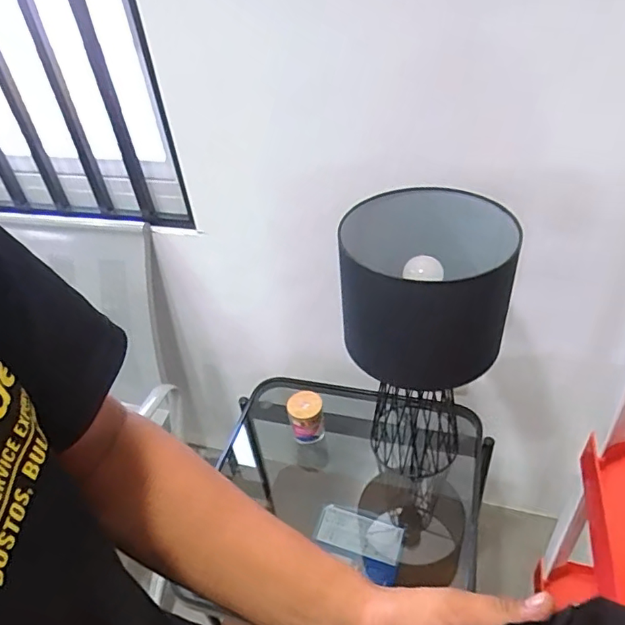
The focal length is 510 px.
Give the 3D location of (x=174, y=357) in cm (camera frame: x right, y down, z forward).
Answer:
(-38.4, 12.5, 142.0)

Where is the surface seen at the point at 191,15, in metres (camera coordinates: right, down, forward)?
(-0.195, -0.479, 0.822)

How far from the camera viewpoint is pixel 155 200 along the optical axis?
3.988ft

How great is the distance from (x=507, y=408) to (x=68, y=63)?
3.977ft

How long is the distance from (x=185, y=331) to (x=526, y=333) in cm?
85.0

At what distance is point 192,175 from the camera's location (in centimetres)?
107.0

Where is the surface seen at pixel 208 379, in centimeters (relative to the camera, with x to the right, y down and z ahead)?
(-28.9, 18.7, 142.2)

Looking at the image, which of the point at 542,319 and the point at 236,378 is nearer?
the point at 542,319

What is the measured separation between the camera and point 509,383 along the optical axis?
1.172m

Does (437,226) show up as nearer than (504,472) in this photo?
Yes

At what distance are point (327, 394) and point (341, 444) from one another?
0.356 meters

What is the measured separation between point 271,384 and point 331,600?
835mm

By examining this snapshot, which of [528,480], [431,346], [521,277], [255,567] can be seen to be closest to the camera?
[255,567]

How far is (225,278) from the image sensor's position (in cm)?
120.8

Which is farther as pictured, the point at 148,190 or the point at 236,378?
the point at 236,378

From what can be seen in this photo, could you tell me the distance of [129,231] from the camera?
3.807 feet

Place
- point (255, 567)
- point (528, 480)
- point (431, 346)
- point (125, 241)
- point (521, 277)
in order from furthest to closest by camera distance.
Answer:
point (528, 480)
point (125, 241)
point (521, 277)
point (431, 346)
point (255, 567)

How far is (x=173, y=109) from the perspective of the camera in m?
0.986

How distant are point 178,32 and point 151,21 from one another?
0.065 meters

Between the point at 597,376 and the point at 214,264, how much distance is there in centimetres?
86.7

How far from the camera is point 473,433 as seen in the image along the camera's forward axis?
1.047m

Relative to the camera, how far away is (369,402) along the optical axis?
1102mm

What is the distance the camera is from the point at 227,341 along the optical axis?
132.9 centimetres
